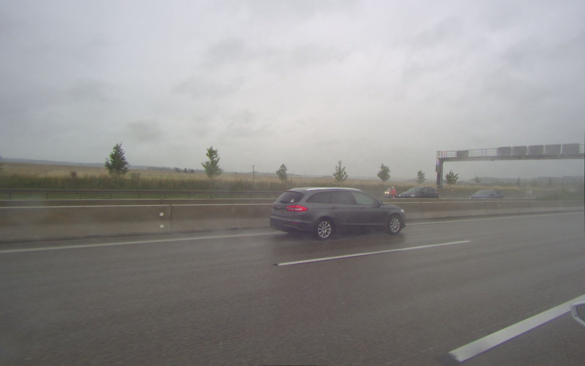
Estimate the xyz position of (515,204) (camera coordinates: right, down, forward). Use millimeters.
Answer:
(15147, 1262, 20533)

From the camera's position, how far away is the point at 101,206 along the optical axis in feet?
27.4

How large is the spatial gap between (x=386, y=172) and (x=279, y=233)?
46.3 m

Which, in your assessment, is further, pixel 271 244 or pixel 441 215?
pixel 441 215

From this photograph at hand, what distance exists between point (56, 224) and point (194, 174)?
23697 mm

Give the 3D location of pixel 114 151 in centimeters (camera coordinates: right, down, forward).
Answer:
(-1895, -344, 3149)

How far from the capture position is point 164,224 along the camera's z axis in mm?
9223

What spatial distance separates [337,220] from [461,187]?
5464 cm

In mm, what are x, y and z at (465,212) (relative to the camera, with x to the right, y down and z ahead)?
(9889, 1532, 17375)

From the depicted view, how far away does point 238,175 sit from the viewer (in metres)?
33.3

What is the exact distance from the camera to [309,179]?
3830 centimetres

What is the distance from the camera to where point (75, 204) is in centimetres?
971

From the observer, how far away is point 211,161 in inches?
1418

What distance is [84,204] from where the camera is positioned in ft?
26.8

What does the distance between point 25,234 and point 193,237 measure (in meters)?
4.01

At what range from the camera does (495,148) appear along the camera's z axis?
141ft

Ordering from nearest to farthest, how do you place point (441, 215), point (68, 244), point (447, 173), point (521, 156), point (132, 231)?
1. point (68, 244)
2. point (132, 231)
3. point (441, 215)
4. point (521, 156)
5. point (447, 173)

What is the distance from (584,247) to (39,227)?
46.9 feet

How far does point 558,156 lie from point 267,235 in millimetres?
44006

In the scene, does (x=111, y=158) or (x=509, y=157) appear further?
(x=509, y=157)

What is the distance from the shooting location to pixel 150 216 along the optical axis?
902 cm

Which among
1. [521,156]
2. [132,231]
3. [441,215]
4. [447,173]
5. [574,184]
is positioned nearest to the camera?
[132,231]

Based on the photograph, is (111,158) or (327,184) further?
(327,184)
